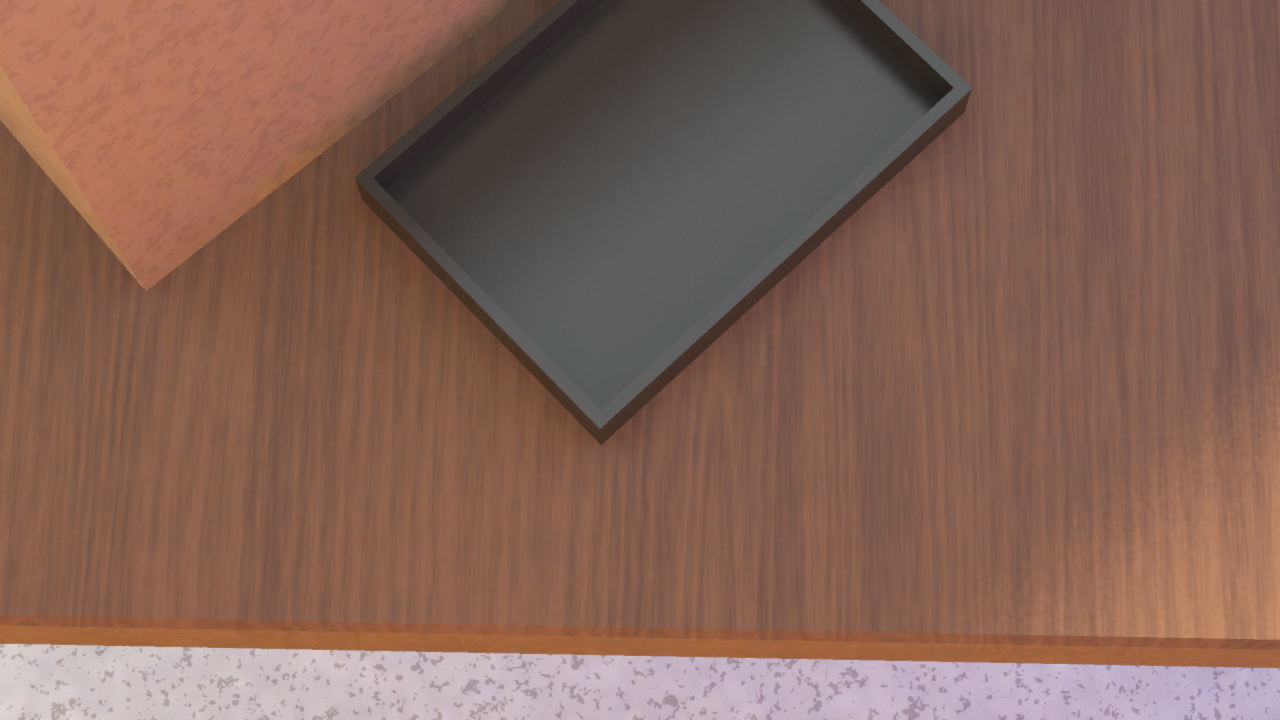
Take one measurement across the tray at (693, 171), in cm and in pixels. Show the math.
True size ≈ 8.6 cm
Edge pixels: (546, 11), (787, 274)
Apparent size = √((787 - 546)² + (274 - 11)²) = 357 px
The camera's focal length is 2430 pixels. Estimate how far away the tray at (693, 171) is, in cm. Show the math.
Distance = focal length × true size / apparent size = 2430 × 8.6 / 357 = 58.5 cm
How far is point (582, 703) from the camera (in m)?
1.243
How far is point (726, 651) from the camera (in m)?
0.574
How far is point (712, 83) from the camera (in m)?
0.591
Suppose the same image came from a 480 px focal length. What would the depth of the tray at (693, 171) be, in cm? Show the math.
Distance = focal length × true size / apparent size = 480 × 8.6 / 357 = 11.6 cm
